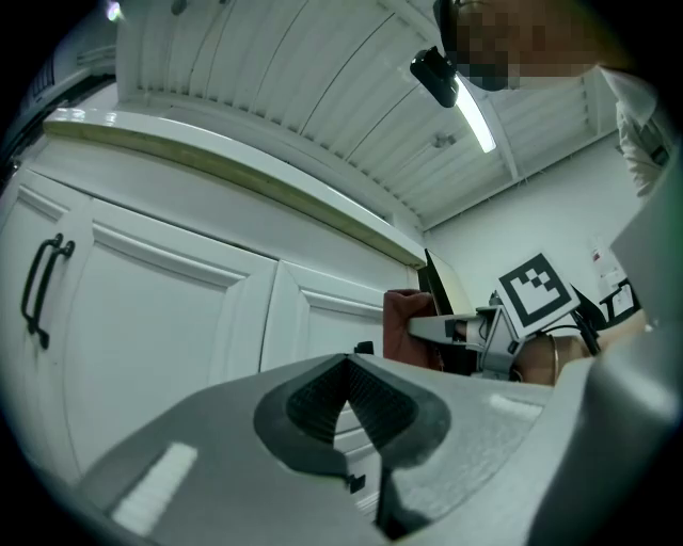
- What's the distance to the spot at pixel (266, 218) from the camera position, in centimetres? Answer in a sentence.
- The spot at pixel (266, 218) is at a depth of 21.3 centimetres.
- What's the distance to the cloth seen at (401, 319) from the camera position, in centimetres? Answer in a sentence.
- The cloth seen at (401, 319) is at a depth of 21.4 centimetres.
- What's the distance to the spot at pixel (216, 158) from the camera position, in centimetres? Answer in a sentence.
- The spot at pixel (216, 158) is at a depth of 15.8 centimetres.
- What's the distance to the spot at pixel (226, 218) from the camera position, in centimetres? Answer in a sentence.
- The spot at pixel (226, 218) is at a depth of 17.9 centimetres.
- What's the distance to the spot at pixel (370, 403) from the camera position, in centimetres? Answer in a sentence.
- The spot at pixel (370, 403) is at a depth of 7.8 centimetres.
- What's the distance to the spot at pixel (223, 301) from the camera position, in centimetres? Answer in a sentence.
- The spot at pixel (223, 301) is at a depth of 15.5 centimetres.
